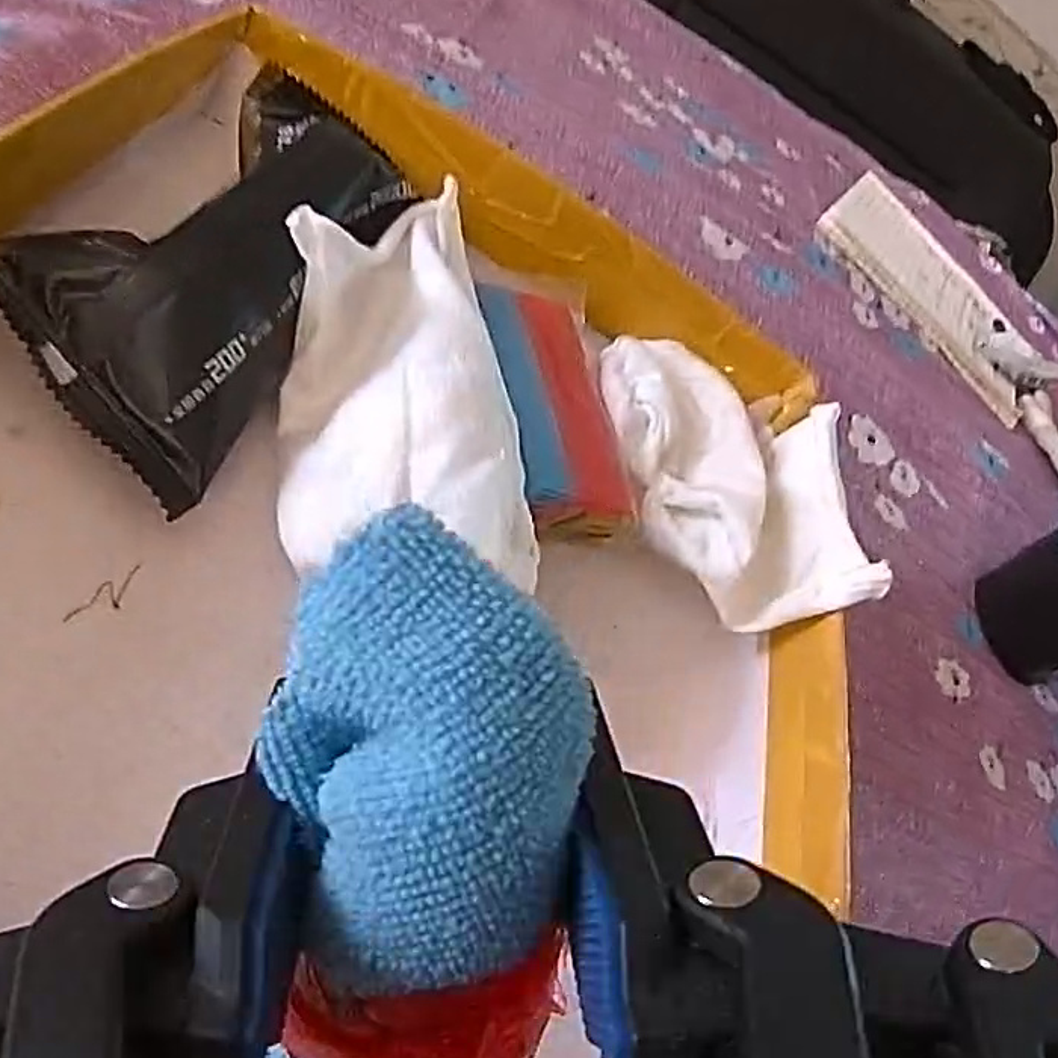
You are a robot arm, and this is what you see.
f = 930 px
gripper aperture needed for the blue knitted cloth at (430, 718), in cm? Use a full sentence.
The estimated width of the blue knitted cloth at (430, 718) is 3.3 cm.

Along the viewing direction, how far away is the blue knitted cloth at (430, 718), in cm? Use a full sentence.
Looking through the camera, the blue knitted cloth at (430, 718) is about 8.5 cm away.

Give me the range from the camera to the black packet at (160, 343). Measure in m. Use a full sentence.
Looking through the camera, the black packet at (160, 343) is about 0.187 m away.

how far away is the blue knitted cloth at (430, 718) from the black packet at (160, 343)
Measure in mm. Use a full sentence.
The 3D distance between the black packet at (160, 343) and the blue knitted cloth at (430, 718) comes to 127 mm.

